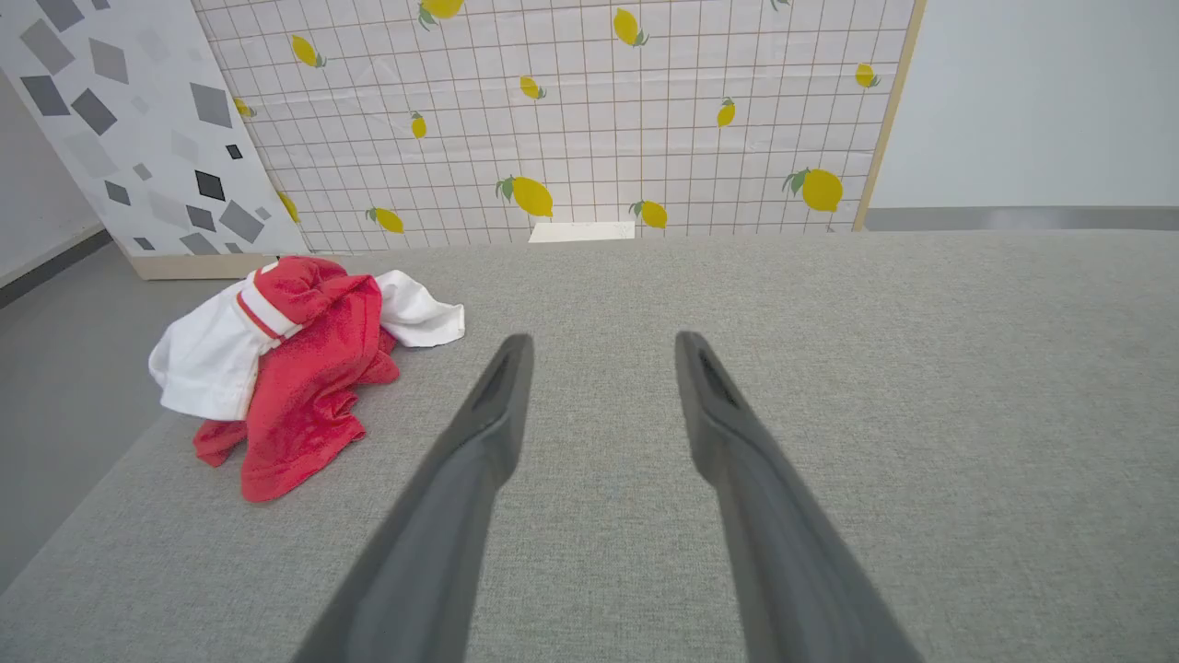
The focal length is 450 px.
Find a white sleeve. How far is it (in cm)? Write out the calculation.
Location: (424, 320)
Edge pixels: (382, 297), (457, 338)
Span in the image = √((457 - 382)² + (338 - 297)²) = 85 px
Physical span ≈ 5.8 cm
Distance from the camera = focal length × physical span / span in the image = 450 × 5.8 / 85 = 30.7 cm
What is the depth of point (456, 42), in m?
0.782
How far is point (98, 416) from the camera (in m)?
0.828
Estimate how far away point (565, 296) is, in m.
0.365
